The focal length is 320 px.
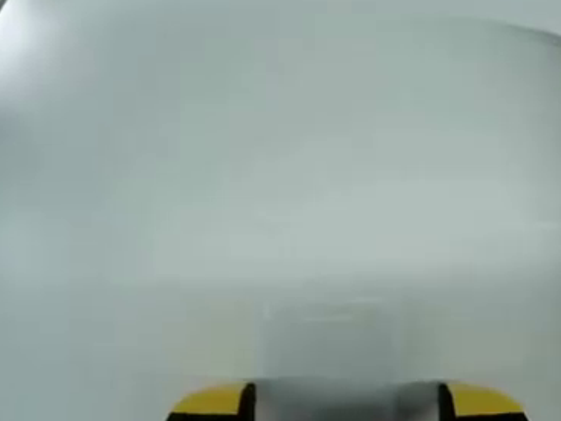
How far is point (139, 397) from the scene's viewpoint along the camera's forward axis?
0.129 metres

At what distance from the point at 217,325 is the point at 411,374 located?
0.081m

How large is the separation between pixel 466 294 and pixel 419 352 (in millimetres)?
30

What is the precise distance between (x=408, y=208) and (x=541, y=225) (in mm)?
62

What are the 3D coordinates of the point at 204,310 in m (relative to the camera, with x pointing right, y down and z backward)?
(-0.033, 0.040, -0.129)

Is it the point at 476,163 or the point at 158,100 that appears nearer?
the point at 476,163

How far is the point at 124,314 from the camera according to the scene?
0.451 ft

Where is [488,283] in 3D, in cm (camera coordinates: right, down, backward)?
(8.2, 2.8, -10.7)

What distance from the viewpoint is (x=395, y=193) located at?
0.400 feet

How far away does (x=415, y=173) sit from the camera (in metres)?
0.122

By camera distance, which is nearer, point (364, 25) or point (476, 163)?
point (476, 163)

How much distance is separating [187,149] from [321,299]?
0.089 meters

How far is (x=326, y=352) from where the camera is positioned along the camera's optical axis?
11.6cm

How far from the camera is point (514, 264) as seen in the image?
0.348 feet

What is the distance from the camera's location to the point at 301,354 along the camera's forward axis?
0.387 feet

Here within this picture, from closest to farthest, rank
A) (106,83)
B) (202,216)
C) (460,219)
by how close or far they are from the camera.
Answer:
(460,219)
(202,216)
(106,83)

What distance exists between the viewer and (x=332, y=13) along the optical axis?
0.475 feet

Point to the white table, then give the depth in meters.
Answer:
[297, 137], 0.134 meters
